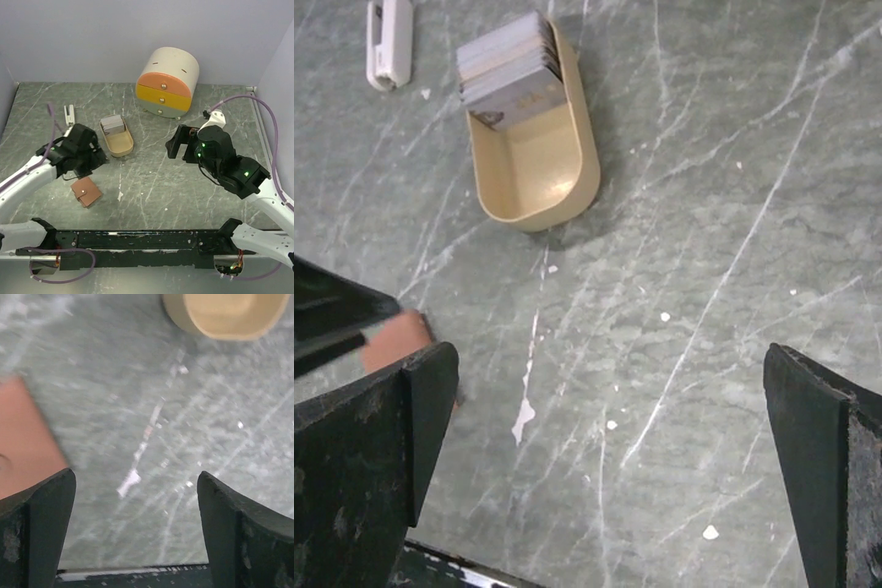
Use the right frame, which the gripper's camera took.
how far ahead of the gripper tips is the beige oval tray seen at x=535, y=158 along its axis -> Roughly 32.5 centimeters.
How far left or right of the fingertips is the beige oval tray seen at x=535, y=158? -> 8.1 centimeters to the left or so.
